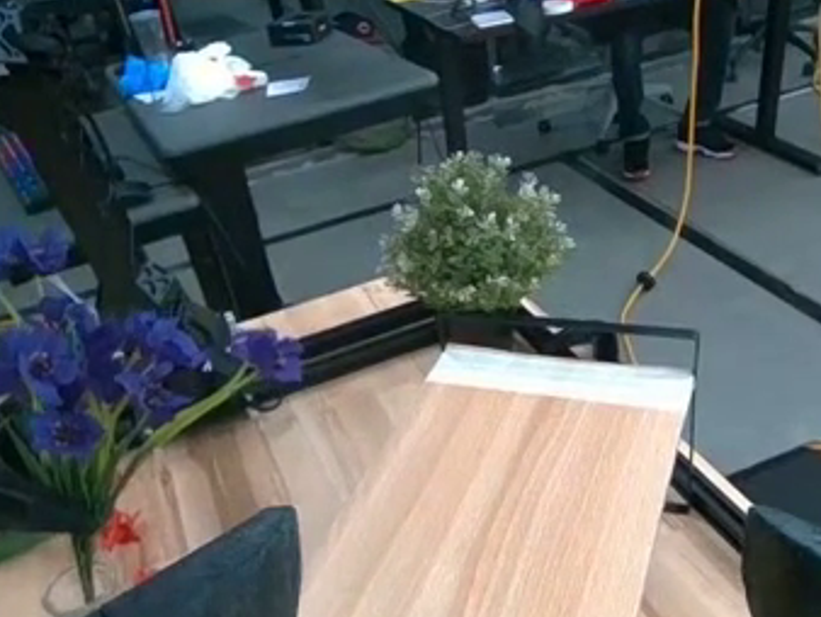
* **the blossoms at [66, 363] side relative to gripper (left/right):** left
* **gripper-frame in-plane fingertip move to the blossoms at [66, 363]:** 19.3cm to the left, then 5.6cm down
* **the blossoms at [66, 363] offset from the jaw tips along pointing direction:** 24.9cm
